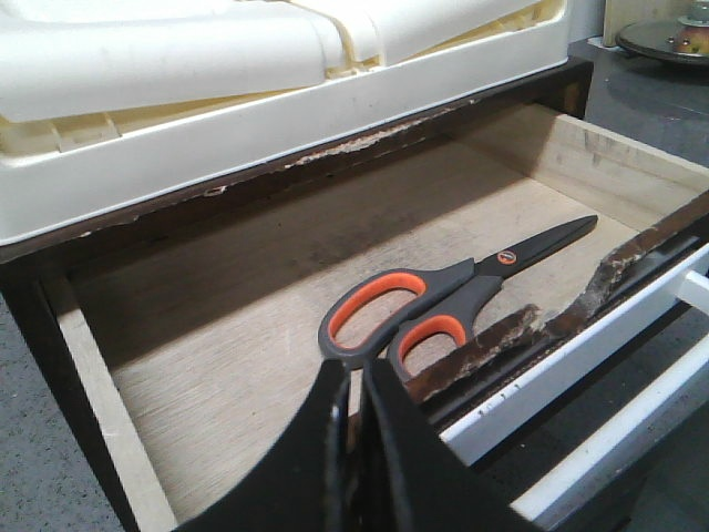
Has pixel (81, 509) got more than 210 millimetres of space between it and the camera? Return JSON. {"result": true}
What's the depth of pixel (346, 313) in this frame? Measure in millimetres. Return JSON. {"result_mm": 294}
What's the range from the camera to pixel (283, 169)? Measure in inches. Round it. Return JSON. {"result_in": 10}
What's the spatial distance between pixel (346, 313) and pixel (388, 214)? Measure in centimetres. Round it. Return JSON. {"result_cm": 10}
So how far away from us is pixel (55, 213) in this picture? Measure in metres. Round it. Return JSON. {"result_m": 0.20}
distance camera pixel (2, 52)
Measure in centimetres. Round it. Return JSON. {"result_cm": 18}
